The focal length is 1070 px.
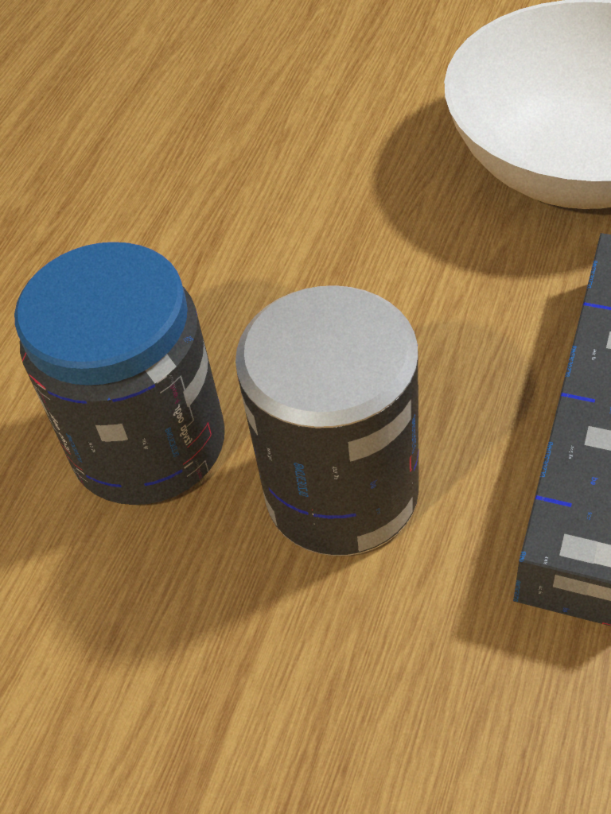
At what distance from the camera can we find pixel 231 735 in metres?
0.452

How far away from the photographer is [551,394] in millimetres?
544

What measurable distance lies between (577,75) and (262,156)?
202mm

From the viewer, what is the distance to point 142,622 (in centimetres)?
48.8

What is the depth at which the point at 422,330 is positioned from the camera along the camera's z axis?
57.7cm

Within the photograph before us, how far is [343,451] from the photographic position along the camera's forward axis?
42.8cm

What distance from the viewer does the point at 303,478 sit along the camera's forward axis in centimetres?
44.7

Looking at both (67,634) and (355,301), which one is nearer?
(355,301)

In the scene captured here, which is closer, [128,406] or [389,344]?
[389,344]

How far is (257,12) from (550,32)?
0.222m

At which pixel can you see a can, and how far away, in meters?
(333, 416), 0.413 meters

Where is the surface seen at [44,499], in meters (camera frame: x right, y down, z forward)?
(-0.129, 0.046, 0.533)

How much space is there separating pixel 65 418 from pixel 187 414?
54mm

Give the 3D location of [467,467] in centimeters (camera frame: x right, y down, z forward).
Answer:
(7.9, 2.9, 52.2)

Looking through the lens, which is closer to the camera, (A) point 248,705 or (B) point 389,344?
(B) point 389,344

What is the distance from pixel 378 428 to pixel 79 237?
296mm

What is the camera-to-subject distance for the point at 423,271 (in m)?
0.603

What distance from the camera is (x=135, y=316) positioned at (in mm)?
452
